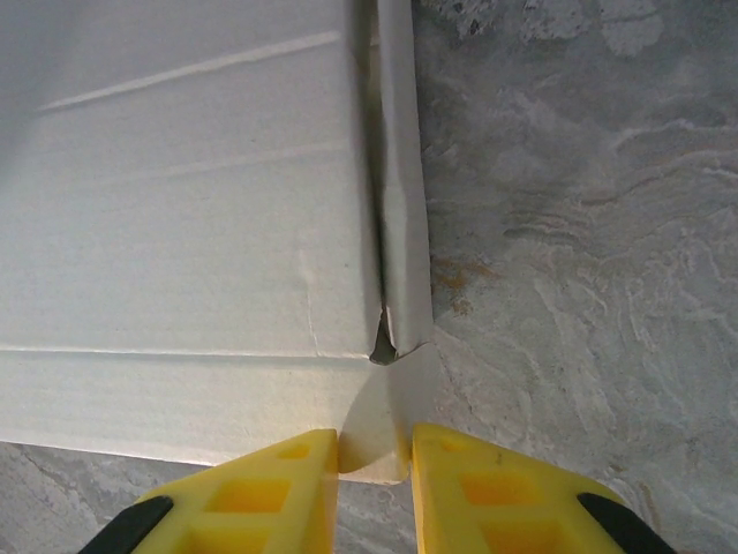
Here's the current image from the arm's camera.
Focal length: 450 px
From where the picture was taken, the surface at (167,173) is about 10.8 centimetres away.
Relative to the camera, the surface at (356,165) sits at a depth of 9.1 centimetres.
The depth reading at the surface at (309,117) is 9.3 centimetres.
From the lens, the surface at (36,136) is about 12.6 centimetres away.
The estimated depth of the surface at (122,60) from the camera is 11.2 centimetres.
